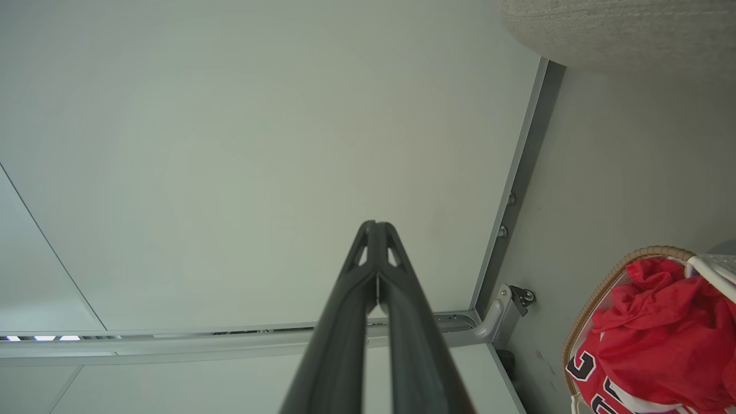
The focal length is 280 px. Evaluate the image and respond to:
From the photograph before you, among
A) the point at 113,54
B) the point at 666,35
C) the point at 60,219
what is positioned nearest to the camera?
the point at 666,35

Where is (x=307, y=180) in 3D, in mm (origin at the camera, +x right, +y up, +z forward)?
(-142, 59, 664)

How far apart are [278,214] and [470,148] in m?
0.490

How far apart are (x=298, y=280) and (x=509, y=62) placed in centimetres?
74.7

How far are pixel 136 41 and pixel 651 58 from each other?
71.8 cm

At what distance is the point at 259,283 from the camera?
2.616 ft

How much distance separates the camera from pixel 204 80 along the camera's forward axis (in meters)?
0.539

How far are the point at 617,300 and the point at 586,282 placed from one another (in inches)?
11.66

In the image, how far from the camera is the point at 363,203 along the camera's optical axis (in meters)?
0.707

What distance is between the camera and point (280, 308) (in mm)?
854

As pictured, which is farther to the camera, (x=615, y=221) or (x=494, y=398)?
(x=494, y=398)

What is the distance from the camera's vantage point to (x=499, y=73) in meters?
0.582

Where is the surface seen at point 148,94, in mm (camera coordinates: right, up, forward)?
(-432, 220, 537)

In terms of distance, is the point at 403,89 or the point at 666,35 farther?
the point at 403,89

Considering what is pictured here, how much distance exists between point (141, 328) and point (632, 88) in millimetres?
1344

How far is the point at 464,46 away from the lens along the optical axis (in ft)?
1.813

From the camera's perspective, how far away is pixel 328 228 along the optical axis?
0.734 meters

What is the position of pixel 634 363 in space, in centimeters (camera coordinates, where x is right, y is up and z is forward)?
(29.7, -17.6, 29.8)

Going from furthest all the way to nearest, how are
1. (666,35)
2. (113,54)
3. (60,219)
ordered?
(60,219) > (113,54) > (666,35)

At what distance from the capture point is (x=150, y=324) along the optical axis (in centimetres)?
83.9

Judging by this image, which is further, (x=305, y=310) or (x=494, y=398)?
(x=305, y=310)

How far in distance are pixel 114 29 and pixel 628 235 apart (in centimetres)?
98.4

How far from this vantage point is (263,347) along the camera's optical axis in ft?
2.617
